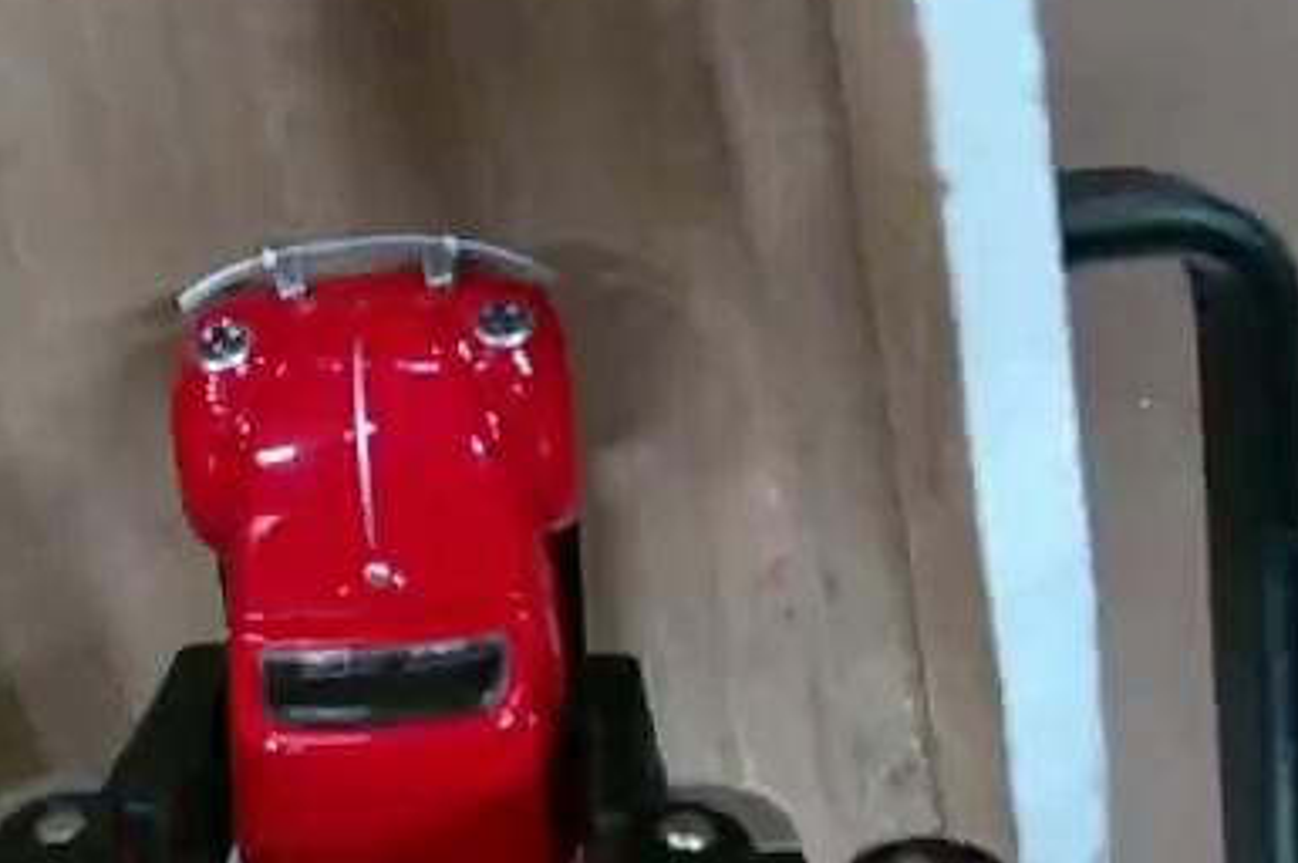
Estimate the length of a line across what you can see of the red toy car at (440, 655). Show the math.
Real span ≈ 3.2 cm
Edge pixels: (230, 669), (563, 647)
Span in pixels = √((563 − 230)² + (669 − 647)²) = 334 px
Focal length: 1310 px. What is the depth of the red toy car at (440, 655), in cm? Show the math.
Distance = focal length × real span ÷ span in pixels = 1310 × 3.2 ÷ 334 = 12.6 cm
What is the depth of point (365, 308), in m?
0.140
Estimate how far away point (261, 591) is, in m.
0.129
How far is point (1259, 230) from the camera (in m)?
0.128
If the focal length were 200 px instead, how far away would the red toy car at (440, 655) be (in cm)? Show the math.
Distance = focal length × real span ÷ span in pixels = 200 × 3.2 ÷ 334 = 1.9 cm
